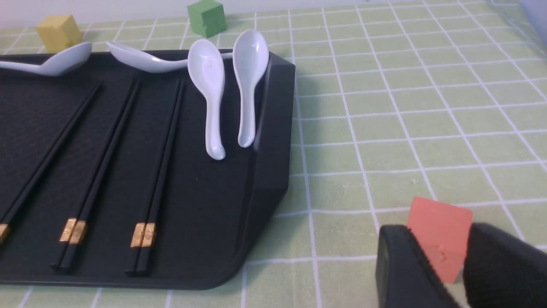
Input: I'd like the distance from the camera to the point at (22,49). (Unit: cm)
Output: 56.1 cm
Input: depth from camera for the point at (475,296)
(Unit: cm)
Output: 11.5 cm
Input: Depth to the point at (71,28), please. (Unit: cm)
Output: 54.0 cm
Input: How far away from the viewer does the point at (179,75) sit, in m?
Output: 0.463 m
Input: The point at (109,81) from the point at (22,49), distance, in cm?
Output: 20.4 cm
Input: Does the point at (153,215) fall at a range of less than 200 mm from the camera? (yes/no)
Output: No
